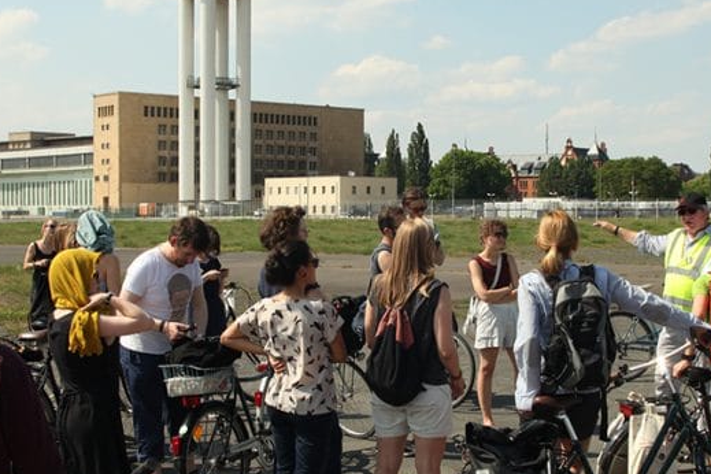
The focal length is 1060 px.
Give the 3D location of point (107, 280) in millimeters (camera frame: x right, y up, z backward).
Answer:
(-1570, -276, -6851)

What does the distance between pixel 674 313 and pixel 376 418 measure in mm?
1803

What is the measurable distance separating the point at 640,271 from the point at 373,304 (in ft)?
77.4

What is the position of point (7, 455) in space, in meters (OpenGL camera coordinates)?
(-1.00, -0.63, -3.12)

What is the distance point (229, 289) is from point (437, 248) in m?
6.60

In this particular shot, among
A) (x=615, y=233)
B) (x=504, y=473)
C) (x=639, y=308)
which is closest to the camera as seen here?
(x=504, y=473)

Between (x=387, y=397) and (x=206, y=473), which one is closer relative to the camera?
(x=387, y=397)

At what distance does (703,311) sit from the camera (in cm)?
670

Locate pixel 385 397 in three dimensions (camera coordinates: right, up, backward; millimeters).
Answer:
(159, -843, -5542)

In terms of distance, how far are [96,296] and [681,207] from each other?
427 centimetres

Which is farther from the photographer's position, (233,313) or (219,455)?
(233,313)

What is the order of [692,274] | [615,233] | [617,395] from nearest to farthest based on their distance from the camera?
1. [692,274]
2. [615,233]
3. [617,395]

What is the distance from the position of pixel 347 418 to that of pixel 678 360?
11.3 ft

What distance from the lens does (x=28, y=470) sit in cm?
311

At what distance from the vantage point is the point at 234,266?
1179 inches

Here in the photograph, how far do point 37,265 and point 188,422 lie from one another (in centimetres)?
343

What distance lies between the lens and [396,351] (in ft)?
17.8

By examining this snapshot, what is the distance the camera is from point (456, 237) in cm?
4875

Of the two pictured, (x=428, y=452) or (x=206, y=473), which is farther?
(x=206, y=473)

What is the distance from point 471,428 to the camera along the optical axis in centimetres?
506

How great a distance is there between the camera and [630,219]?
7210 cm

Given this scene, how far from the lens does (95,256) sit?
6.43m

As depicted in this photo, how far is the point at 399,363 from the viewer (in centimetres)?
544
